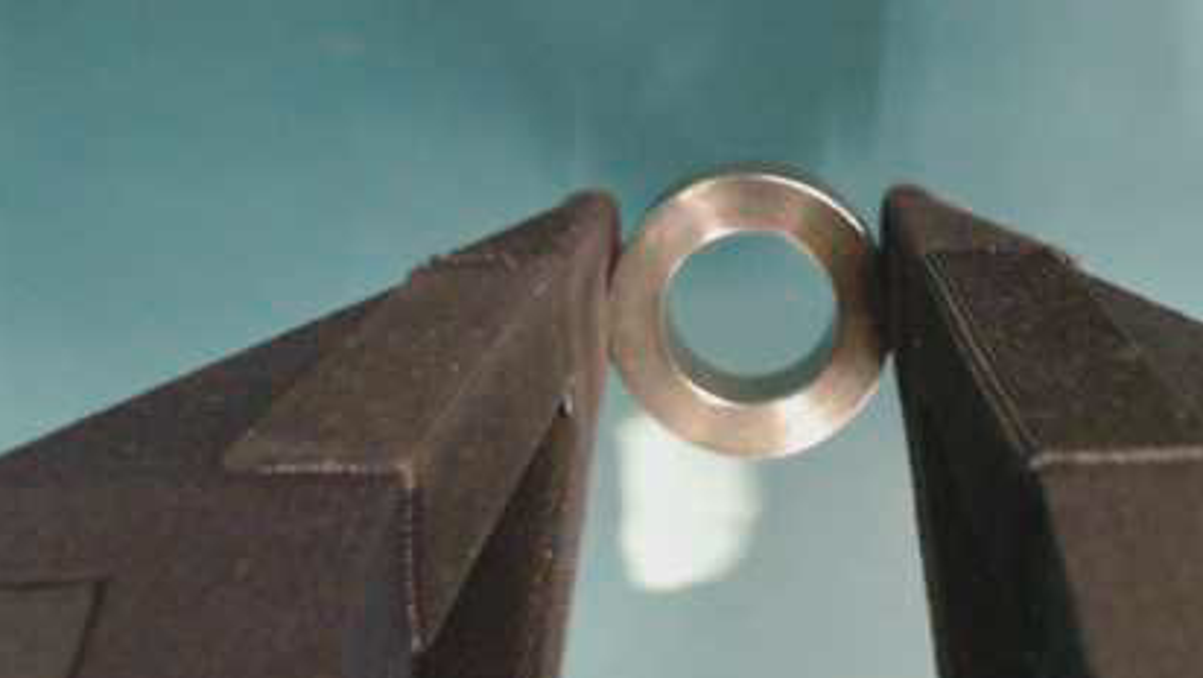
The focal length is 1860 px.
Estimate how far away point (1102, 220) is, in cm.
16.5
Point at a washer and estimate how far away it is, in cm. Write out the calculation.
Position in the image: (751, 416)
Opposite edges: (748, 170), (748, 457)
Size in the image = 457 - 170 = 287 px
True size ≈ 2.5 cm
Depth = focal length × true size / size in the image = 1860 × 2.5 / 287 = 16.2 cm
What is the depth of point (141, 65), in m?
0.162
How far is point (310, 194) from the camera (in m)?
0.164
